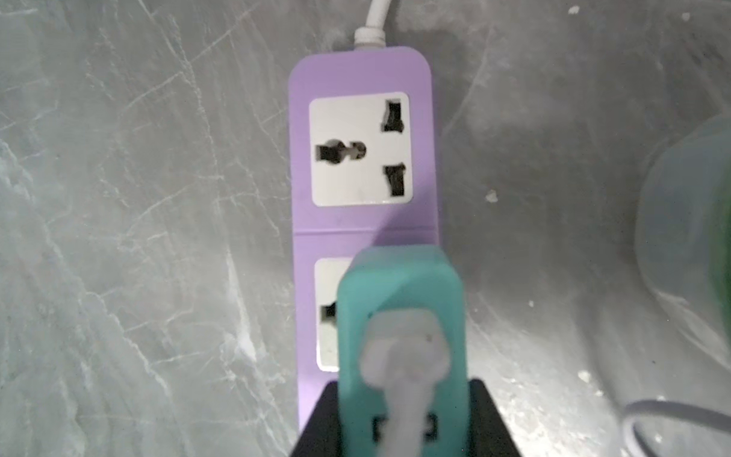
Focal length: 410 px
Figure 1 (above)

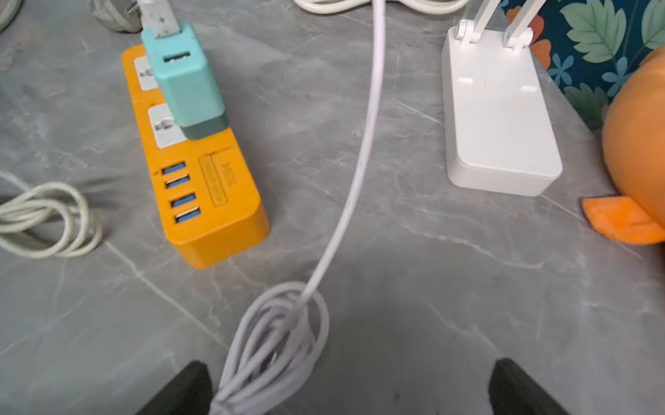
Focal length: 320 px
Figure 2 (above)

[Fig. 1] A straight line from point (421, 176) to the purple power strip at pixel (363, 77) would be 3.2 cm long.
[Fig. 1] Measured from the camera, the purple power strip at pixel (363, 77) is 11.5 cm away.
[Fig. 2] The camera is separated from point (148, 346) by 16.9 cm.
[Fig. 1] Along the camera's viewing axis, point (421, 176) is 11.3 cm out.
